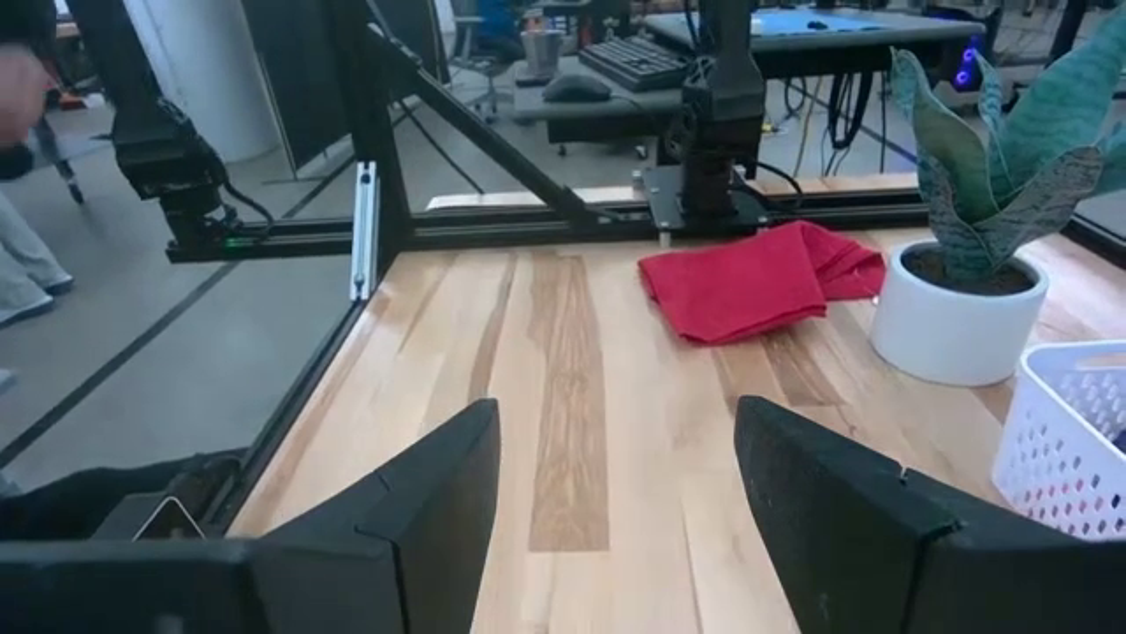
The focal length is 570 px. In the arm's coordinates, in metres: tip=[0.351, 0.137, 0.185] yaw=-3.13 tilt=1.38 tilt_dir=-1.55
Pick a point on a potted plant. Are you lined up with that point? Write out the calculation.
Potted plant: pixel (1003, 185)
Where the gripper would land, going straight down: below the picture
Offset right in the picture ≈ 0.275 m
Offset up in the picture ≈ 0.279 m
Picture right, in the arm's axes = (cos(yaw), sin(yaw)) = (cos(-3.13), sin(-3.13)) = (-1.000, -0.012)
Picture up, in the arm's axes = (-sin(yaw), cos(yaw)) = (0.012, -1.000)
Move = offset right * picture right + offset up * picture up = 0.275 * (-1.000, -0.012) + 0.279 * (0.012, -1.000) = (-0.272, -0.282) m
New position = tip + move = (0.351, 0.137) + (-0.272, -0.282) = (0.079, -0.145) m
Length of the move = sqrt((-0.272)^2 + (-0.282)^2) = 0.392 m
Lined up (within 0.02 m)? 0.392 >= 0.02, so no
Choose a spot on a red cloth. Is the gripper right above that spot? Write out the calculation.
Red cloth: pixel (745, 287)
Where the gripper would land, going straight down: below the picture
Offset right in the picture ≈ 0.143 m
Offset up in the picture ≈ 0.365 m
Picture right, in the arm's axes = (cos(yaw), sin(yaw)) = (cos(-3.13), sin(-3.13)) = (-1.000, -0.012)
Picture up, in the arm's axes = (-sin(yaw), cos(yaw)) = (0.012, -1.000)
Move = offset right * picture right + offset up * picture up = 0.143 * (-1.000, -0.012) + 0.365 * (0.012, -1.000) = (-0.139, -0.367) m
New position = tip + move = (0.351, 0.137) + (-0.139, -0.367) = (0.212, -0.230) m
Length of the move = sqrt((-0.139)^2 + (-0.367)^2) = 0.392 m
Lined up (within 0.02 m)? 0.392 >= 0.02, so no
